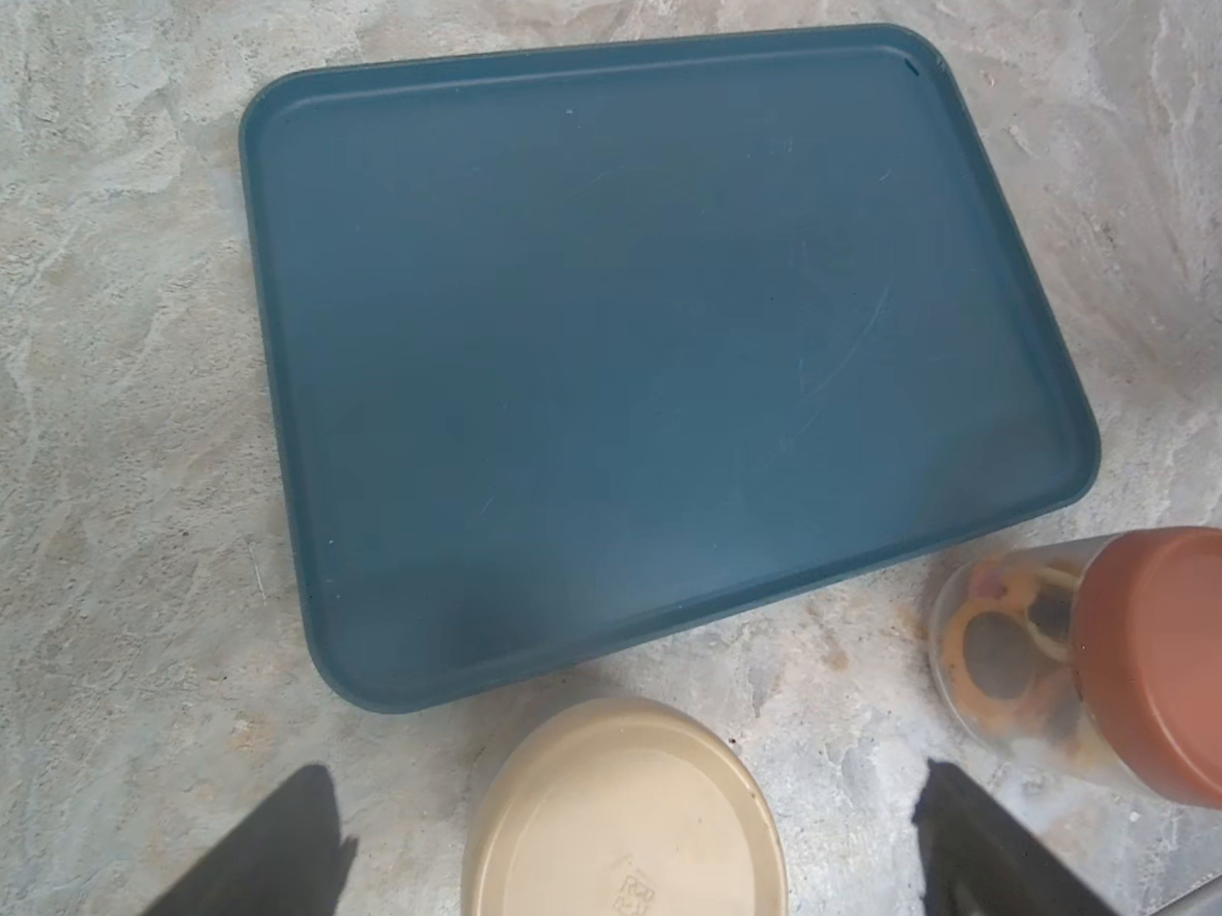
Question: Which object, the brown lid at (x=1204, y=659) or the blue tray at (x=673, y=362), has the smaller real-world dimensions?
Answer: The brown lid.

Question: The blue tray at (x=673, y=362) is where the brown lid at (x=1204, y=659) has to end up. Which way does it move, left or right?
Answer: Left.

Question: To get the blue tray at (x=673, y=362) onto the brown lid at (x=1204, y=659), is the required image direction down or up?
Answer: Down.

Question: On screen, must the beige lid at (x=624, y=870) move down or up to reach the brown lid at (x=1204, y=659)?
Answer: Up.

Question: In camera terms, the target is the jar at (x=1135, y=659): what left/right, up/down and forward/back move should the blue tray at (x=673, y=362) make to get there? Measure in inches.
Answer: Right by 5.7 in, down by 3.7 in, back by 3.6 in.

